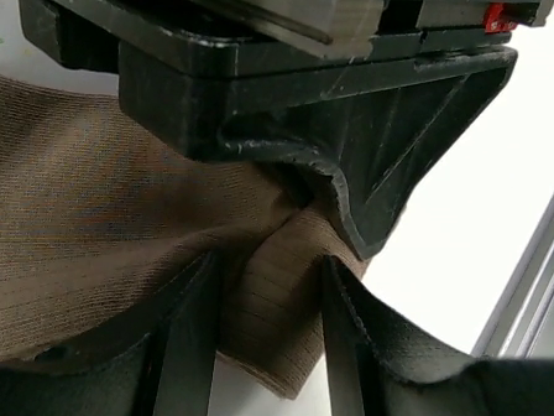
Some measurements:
From where this photo was taken, how far away is pixel (11, 55)?
around 5 inches
From where this photo was taken, how far away is pixel (427, 87)?
around 5 inches
From where this photo was taken, how far away is pixel (537, 48)?
around 12 inches
From where this photo was taken, how far away is pixel (421, 275)?
around 9 inches
From where this photo was taken, how far away is pixel (379, 117)?
around 5 inches
From where this photo was taken, how far away is pixel (261, 124)?
around 3 inches
Pixel (277, 224) closer than 9 inches to the lens?
yes
